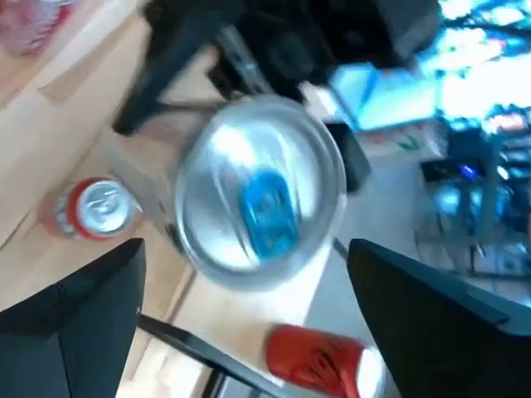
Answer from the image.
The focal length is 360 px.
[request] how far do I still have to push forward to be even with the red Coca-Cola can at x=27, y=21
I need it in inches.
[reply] 11 inches
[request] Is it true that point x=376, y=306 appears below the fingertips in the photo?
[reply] yes
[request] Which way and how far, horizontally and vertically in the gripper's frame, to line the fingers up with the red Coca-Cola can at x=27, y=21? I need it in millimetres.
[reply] left by 202 millimetres and up by 92 millimetres
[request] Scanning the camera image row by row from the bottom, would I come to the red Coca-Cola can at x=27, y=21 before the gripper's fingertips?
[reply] no
